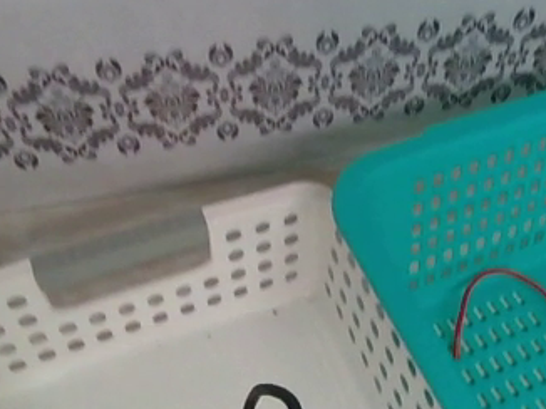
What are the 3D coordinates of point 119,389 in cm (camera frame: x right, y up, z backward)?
(-7.9, -9.5, -33.8)

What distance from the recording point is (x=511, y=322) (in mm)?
360

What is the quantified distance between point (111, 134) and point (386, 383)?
0.692 ft

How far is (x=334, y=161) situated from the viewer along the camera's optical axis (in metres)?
0.443

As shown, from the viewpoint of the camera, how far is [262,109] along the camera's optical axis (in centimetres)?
39.8

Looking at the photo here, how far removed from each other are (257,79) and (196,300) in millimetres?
130

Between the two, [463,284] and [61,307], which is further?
[463,284]

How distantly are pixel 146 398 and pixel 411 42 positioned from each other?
0.245m

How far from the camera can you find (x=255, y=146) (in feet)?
1.378

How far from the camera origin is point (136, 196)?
42.7cm

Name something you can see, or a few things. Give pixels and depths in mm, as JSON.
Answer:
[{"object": "white basket", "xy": [114, 315], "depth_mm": 331}]

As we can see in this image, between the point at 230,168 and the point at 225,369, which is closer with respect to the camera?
the point at 225,369

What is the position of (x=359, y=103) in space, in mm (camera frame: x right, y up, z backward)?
(54, 62, -410)

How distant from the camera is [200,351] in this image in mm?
352

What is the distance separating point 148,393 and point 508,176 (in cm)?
21.7

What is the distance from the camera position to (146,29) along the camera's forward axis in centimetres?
34.3

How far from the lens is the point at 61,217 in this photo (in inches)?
16.44

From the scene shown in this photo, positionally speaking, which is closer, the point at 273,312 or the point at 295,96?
the point at 273,312
